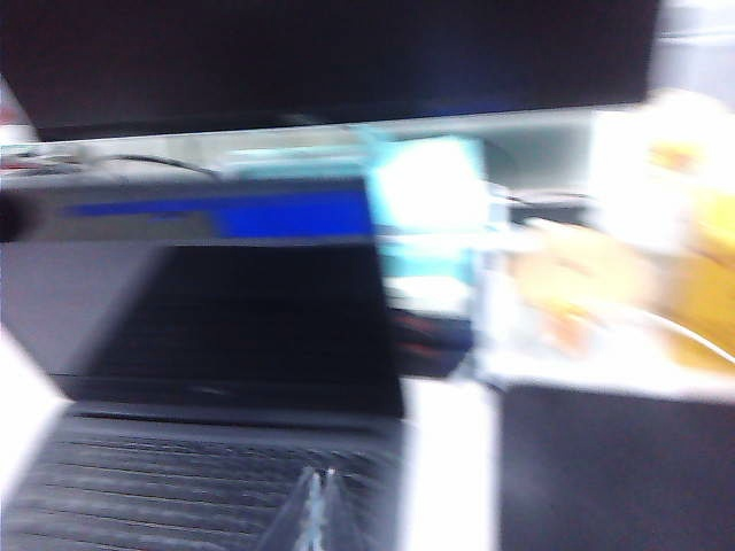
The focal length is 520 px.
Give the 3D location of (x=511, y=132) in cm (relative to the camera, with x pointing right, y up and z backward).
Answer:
(15.6, 16.1, -59.5)

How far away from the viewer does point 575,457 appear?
38.2 cm

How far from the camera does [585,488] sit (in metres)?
0.365

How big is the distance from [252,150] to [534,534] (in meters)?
0.452

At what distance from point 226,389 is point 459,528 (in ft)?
0.684

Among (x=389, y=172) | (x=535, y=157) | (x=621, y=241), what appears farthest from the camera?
(x=535, y=157)

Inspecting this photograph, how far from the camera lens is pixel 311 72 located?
0.396 metres

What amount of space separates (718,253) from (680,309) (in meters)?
0.059

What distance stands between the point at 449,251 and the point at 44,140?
0.371 metres

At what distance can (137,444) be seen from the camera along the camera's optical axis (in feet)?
1.397

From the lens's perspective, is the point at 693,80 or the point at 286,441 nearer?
the point at 286,441

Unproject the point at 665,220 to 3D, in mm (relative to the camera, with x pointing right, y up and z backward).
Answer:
(229, 42, -412)

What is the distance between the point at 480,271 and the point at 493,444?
5.34 inches

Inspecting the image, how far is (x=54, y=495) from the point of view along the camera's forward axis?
1.314 feet

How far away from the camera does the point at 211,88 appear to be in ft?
1.353

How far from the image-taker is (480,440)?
1.323ft

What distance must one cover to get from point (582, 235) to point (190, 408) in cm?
36.2

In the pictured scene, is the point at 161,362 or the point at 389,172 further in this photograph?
the point at 389,172

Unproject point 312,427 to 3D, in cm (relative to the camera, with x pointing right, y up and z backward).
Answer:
(-4.8, -12.2, -41.4)

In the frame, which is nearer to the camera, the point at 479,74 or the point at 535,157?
the point at 479,74

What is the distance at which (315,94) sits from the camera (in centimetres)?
40.7

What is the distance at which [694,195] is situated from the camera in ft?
1.309

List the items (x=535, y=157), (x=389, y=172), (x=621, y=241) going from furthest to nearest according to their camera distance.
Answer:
(x=535, y=157) → (x=389, y=172) → (x=621, y=241)
